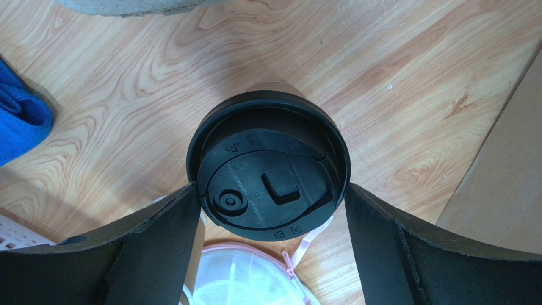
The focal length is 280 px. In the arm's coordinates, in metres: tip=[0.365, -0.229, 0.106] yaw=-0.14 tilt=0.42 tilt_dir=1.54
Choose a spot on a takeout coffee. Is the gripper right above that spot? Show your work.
Takeout coffee: pixel (267, 178)
Going straight down, the gripper lands at: (273, 190)
Offset right in the image ≈ -0.003 m
Offset up in the image ≈ 0.013 m
Image right, in the arm's axes = (cos(yaw), sin(yaw)) = (cos(-0.14), sin(-0.14)) = (0.990, -0.140)
Image up, in the arm's axes = (-sin(yaw), cos(yaw)) = (0.140, 0.990)
Move = offset right · image right + offset up · image up = -0.003 · (0.990, -0.140) + 0.013 · (0.140, 0.990) = (-0.001, 0.013) m
Goal = tip + move = (0.365, -0.229) + (-0.001, 0.013) = (0.364, -0.216) m
Length of the move = √((-0.001)² + 0.013²) = 0.013 m
Lined up (within 0.02 m)? 0.013 < 0.02, so yes
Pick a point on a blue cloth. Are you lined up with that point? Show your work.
Blue cloth: pixel (19, 121)
Going straight down, the gripper lands at: (273, 190)
Offset right in the image ≈ -0.199 m
Offset up in the image ≈ 0.011 m
Image right, in the arm's axes = (cos(yaw), sin(yaw)) = (cos(-0.14), sin(-0.14)) = (0.990, -0.140)
Image up, in the arm's axes = (-sin(yaw), cos(yaw)) = (0.140, 0.990)
Move = offset right · image right + offset up · image up = -0.199 · (0.990, -0.140) + 0.011 · (0.140, 0.990) = (-0.195, 0.039) m
Goal = tip + move = (0.365, -0.229) + (-0.195, 0.039) = (0.170, -0.190) m
Length of the move = √((-0.195)² + 0.039²) = 0.199 m
Lined up (within 0.02 m)? 0.199 ≥ 0.02, so no
